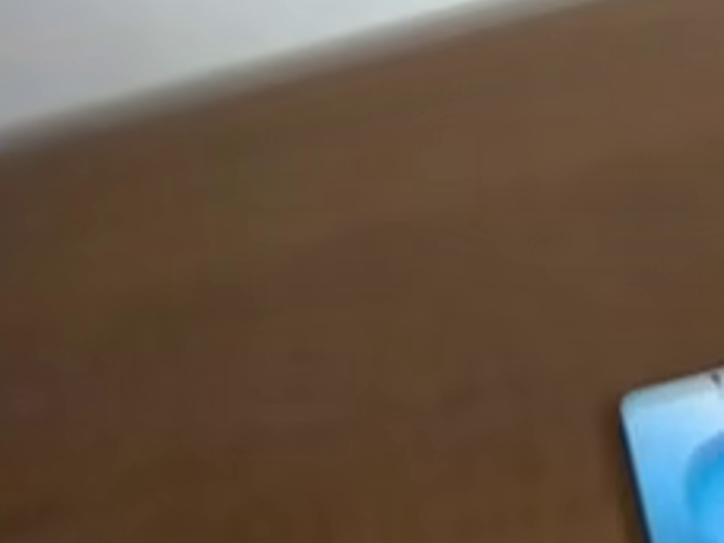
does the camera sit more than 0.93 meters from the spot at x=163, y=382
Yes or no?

No

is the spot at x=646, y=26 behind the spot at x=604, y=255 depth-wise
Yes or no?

Yes

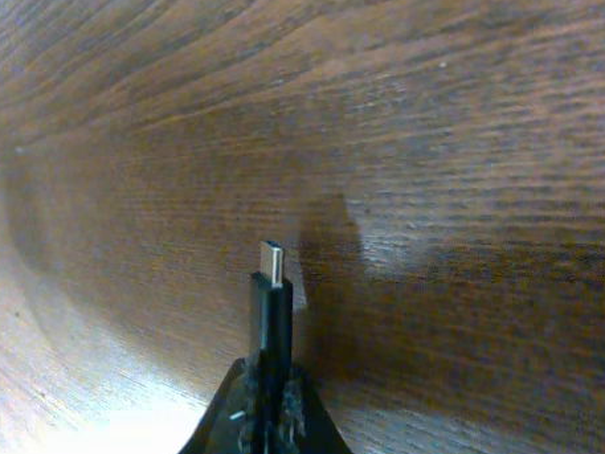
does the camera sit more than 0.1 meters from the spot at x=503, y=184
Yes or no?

No

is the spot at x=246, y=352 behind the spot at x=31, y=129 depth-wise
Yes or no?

No

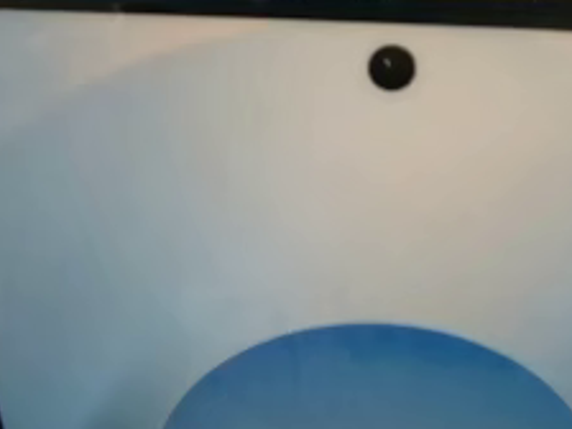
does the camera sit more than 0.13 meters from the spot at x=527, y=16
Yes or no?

No

